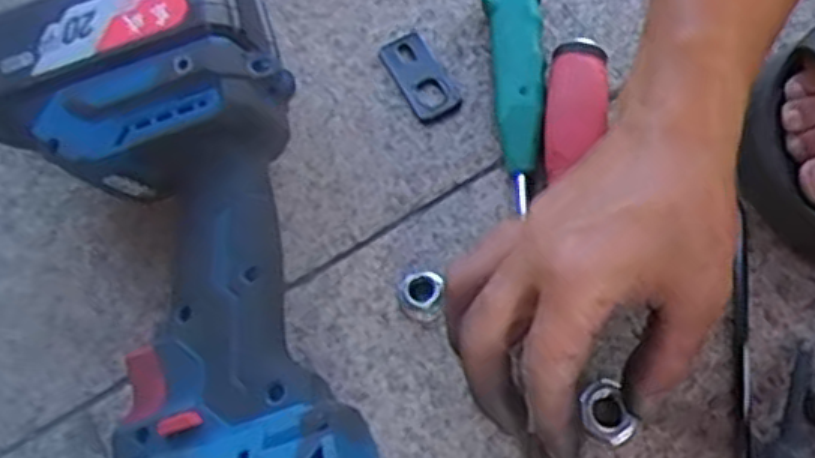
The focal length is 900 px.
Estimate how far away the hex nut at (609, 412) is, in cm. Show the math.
Opposite edges: (590, 383), (621, 445)
True span ≈ 3.0 cm
Span in pixels = √((621 - 590)² + (445 - 383)²) = 69 px
Depth = focal length × true span / span in pixels = 900 × 3.0 / 69 = 39.1 cm
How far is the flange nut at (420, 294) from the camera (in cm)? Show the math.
Opposite edges: (400, 290), (444, 290)
True span ≈ 2.0 cm
Span in pixels = 444 - 400 = 44 px
Depth = focal length × true span / span in pixels = 900 × 2.0 / 44 = 40.9 cm
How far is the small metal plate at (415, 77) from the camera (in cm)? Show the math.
Opposite edges: (397, 37), (446, 117)
True span ≈ 4.9 cm
Span in pixels = √((446 - 397)² + (117 - 37)²) = 94 px
Depth = focal length × true span / span in pixels = 900 × 4.9 / 94 = 46.9 cm
